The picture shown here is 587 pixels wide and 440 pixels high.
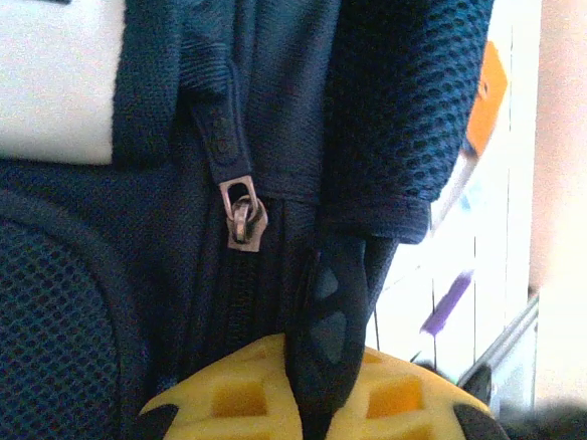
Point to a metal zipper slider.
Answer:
[245,220]

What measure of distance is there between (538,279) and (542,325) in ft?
0.300

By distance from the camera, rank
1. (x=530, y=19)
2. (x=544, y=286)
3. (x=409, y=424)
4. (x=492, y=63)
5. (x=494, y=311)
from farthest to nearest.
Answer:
(x=544, y=286) → (x=494, y=311) → (x=530, y=19) → (x=492, y=63) → (x=409, y=424)

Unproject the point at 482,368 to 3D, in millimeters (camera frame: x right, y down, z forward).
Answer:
(268, 209, 558)

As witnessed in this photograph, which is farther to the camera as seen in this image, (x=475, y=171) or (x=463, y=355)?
(x=463, y=355)

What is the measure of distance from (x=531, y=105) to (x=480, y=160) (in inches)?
6.78

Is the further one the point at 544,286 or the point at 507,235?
the point at 544,286

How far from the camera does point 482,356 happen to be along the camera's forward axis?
1.837 feet

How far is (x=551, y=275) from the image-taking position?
66.5 cm

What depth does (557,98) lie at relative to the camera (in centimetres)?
57.8

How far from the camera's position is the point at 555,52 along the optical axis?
1.837 ft

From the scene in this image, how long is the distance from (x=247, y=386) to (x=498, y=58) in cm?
46.7

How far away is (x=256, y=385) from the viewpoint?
0.071 m

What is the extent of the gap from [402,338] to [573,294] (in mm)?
432

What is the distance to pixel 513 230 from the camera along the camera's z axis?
566 millimetres

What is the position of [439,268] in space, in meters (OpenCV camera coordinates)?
(0.160, 0.053, 0.433)

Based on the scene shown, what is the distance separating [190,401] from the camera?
0.065m

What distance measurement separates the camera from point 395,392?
69mm
